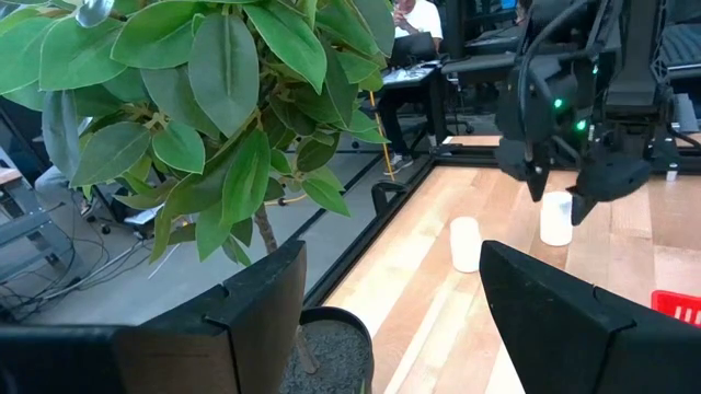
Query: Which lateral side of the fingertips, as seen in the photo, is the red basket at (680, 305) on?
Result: right
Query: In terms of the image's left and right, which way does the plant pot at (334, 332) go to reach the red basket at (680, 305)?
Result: right
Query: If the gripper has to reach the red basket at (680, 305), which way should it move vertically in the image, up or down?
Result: down
